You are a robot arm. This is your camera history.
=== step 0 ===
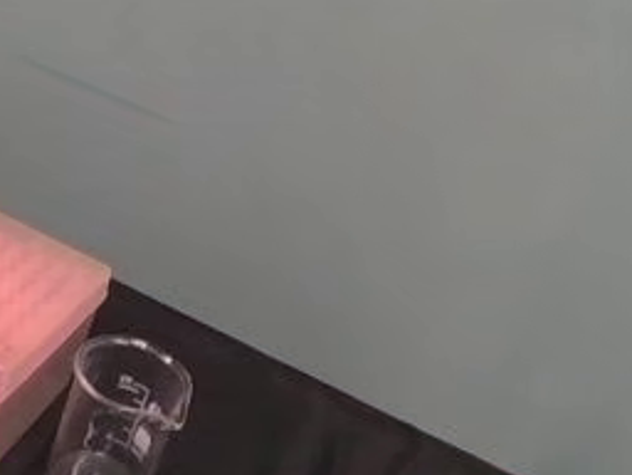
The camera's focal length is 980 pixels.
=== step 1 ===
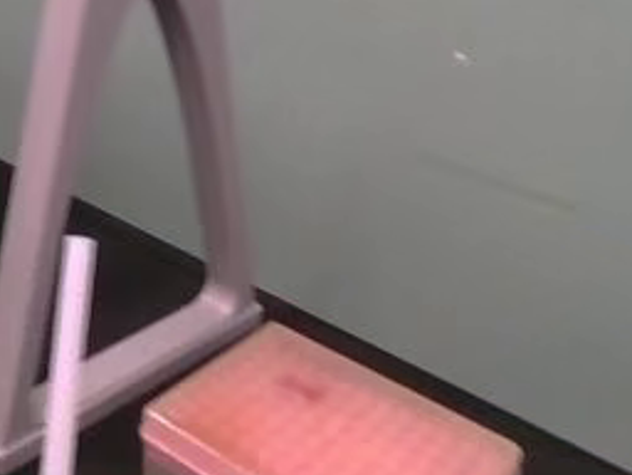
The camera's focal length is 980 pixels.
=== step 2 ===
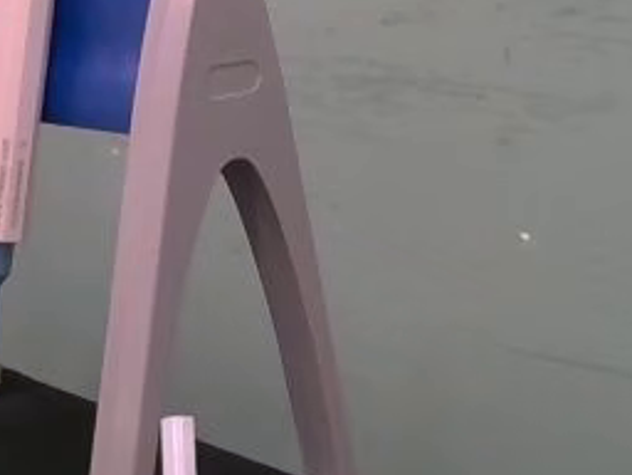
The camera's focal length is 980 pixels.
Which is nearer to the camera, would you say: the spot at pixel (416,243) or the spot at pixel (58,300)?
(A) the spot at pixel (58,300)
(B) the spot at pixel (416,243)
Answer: (B)
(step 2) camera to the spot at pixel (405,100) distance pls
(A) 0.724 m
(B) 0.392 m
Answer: (A)
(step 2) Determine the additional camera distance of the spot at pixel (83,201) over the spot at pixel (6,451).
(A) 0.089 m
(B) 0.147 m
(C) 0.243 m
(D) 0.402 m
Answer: (D)
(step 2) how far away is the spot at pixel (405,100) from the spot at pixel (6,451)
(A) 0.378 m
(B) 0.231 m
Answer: (A)
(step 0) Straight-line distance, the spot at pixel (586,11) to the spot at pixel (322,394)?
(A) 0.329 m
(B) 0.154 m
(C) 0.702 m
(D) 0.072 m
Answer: (A)
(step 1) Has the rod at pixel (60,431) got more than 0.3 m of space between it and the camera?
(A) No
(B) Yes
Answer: (A)
